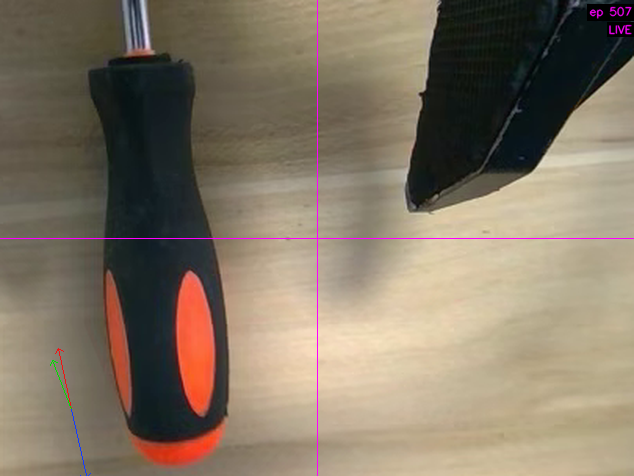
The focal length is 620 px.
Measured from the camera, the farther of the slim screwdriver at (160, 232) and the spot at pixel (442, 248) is the spot at pixel (442, 248).
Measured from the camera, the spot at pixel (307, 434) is 153 mm away.
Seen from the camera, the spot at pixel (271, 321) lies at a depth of 141 mm.
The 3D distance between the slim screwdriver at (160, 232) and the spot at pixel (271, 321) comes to 37 mm.
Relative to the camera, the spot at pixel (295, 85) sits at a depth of 127 mm.
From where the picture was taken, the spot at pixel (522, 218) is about 145 mm away.
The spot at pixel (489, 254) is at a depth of 147 mm.
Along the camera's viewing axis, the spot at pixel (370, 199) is 137 mm out.
